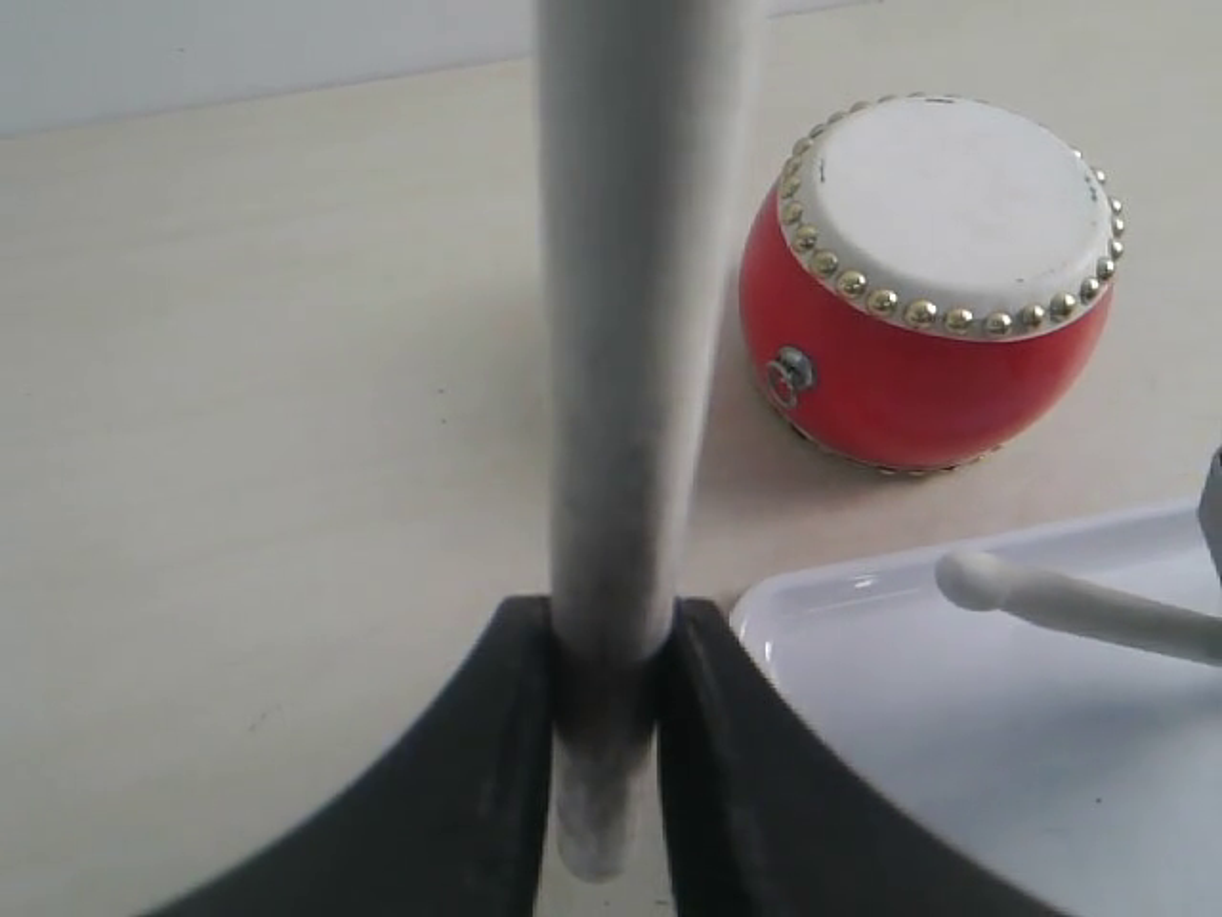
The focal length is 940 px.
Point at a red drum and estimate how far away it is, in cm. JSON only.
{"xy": [936, 249], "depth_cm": 33.6}
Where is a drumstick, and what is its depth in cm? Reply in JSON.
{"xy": [642, 77], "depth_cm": 5.8}
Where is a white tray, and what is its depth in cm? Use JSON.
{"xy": [1058, 755], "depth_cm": 33.6}
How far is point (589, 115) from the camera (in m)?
0.060
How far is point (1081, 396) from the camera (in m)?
0.434
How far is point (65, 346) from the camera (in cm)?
44.7
